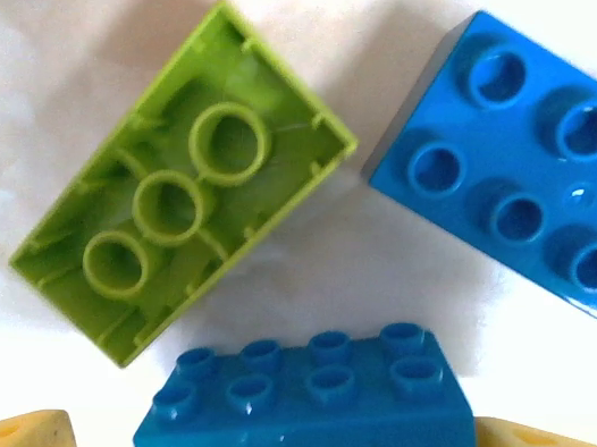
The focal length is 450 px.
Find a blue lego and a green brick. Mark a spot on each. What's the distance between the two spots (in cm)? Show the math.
Blue lego: pixel (337, 419), depth ≈ 7.8 cm
Green brick: pixel (227, 143), depth ≈ 8.4 cm
Gap in the image plane ≈ 5.4 cm
Depth gap = 8.4 - 7.8 = 0.6 cm
Distance = √(gap in the image plane² + depth gap²) = √(5.4² + 0.6²) = 5.4 cm
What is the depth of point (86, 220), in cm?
9.2
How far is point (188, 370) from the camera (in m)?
0.102
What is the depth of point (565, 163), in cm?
7.2
